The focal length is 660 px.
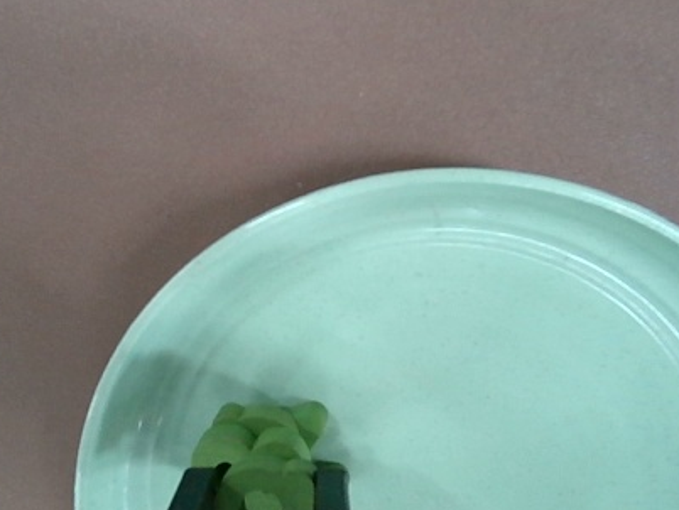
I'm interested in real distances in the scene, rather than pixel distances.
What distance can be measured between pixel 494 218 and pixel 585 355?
4.8 cm

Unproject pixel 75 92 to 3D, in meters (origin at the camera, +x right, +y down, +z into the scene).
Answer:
(-0.073, -0.045, 0.178)

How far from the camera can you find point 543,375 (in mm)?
183

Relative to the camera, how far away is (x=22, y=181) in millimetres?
183

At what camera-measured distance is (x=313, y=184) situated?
18.0 cm

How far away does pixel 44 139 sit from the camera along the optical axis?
0.180m

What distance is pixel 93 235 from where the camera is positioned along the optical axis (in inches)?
7.28

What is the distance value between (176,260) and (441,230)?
0.245 feet

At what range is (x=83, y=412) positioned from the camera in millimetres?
195

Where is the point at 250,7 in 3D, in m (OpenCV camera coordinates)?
(-0.023, -0.064, 0.172)

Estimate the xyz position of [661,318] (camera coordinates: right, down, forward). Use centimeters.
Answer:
(8.4, 1.7, 17.5)

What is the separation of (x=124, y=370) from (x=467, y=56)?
11.9cm

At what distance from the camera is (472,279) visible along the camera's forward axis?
178mm

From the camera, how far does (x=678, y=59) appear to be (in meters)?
0.170

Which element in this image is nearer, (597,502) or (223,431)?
(223,431)

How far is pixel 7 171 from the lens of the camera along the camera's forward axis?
0.599ft

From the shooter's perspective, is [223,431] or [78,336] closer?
[223,431]

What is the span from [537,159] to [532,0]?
0.039 m

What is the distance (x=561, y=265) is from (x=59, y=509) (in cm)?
17.0

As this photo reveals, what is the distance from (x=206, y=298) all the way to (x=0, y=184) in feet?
0.235
